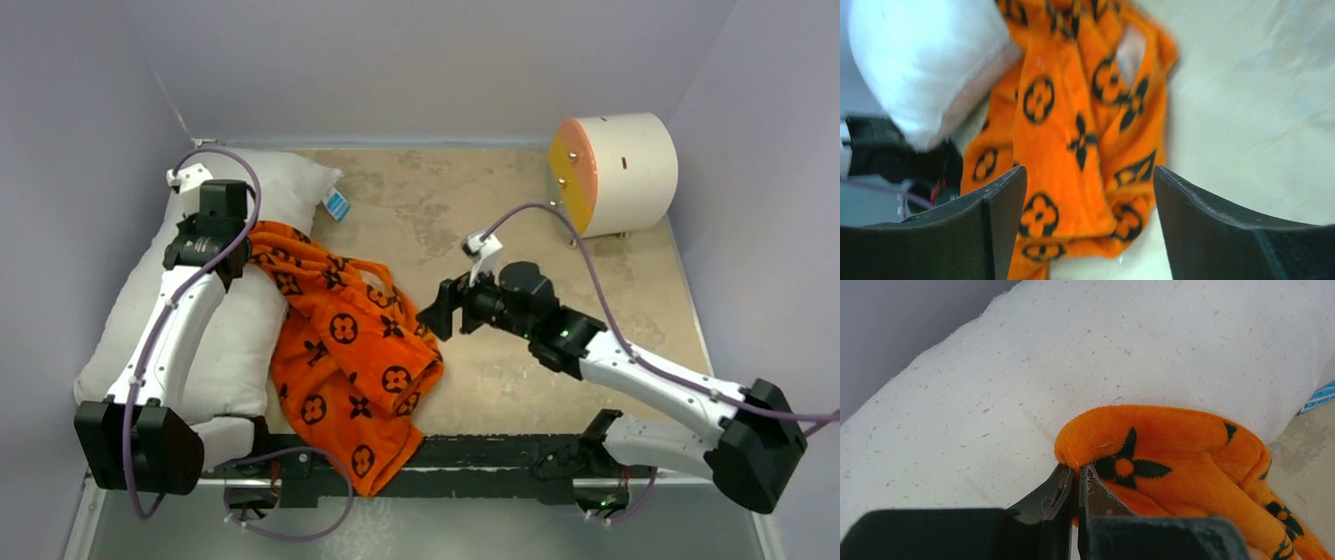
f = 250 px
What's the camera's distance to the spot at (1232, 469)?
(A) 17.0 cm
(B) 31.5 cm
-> A
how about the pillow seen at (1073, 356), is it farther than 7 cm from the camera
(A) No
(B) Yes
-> B
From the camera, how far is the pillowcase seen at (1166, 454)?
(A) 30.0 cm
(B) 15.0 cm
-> B
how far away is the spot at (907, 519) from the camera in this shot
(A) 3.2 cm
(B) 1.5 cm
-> A
